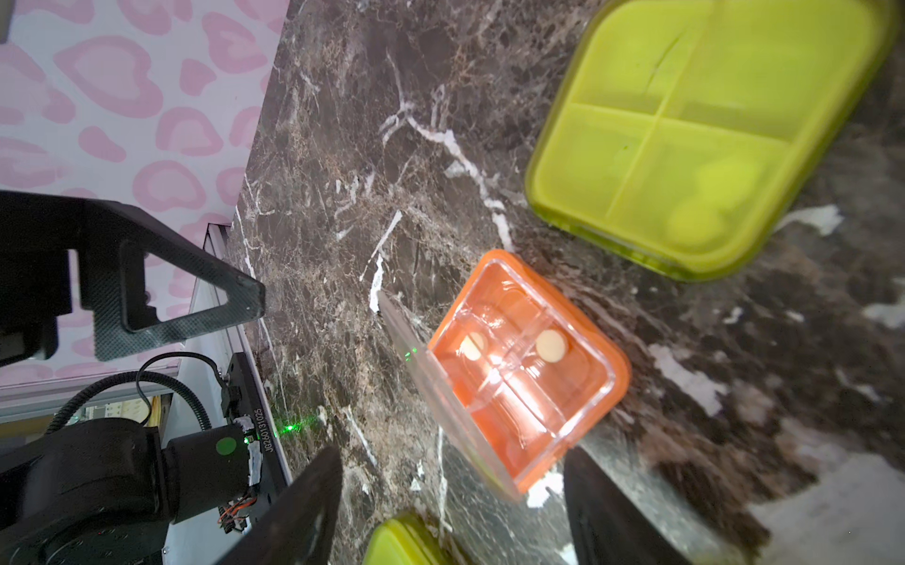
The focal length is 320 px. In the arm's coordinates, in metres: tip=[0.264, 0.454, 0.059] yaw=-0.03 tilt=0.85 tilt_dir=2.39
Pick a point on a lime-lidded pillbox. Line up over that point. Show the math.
Lime-lidded pillbox: pixel (708, 95)
Spot straight below the gripper: (507, 431)
Gap right in the picture ≈ 0.061 m
Gap up in the picture ≈ 0.096 m
Picture right, in the arm's axes = (cos(yaw), sin(yaw)) = (cos(-0.03), sin(-0.03)) = (1.000, -0.030)
Picture up, in the arm's axes = (-sin(yaw), cos(yaw)) = (0.030, 1.000)
Move = gap right · picture right + gap up · picture up = 0.061 · (1.000, -0.030) + 0.096 · (0.030, 1.000) = (0.064, 0.094) m
Goal = tip + move = (0.264, 0.454) + (0.064, 0.094) = (0.328, 0.548) m
Length of the move = √(0.064² + 0.094²) = 0.114 m
Lined up before the move (within 0.02 m)? 0.114 ≥ 0.02, so no
